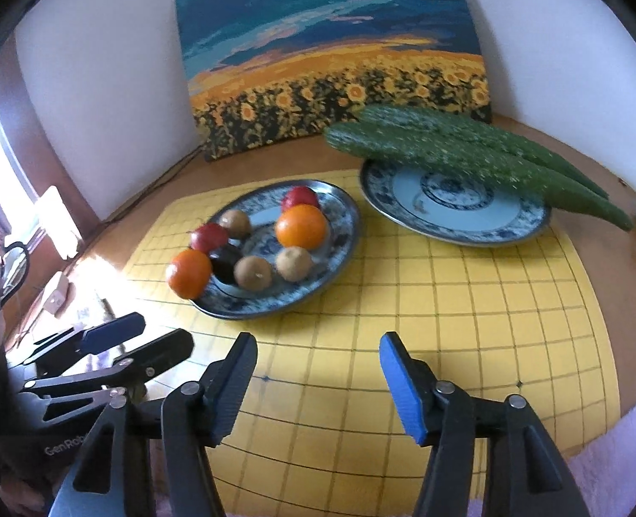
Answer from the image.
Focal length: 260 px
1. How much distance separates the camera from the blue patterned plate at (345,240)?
0.179 meters
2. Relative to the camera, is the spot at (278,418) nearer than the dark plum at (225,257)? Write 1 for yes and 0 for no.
1
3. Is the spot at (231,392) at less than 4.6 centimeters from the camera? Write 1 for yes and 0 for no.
0
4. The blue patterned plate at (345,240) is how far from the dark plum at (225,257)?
0.084 meters
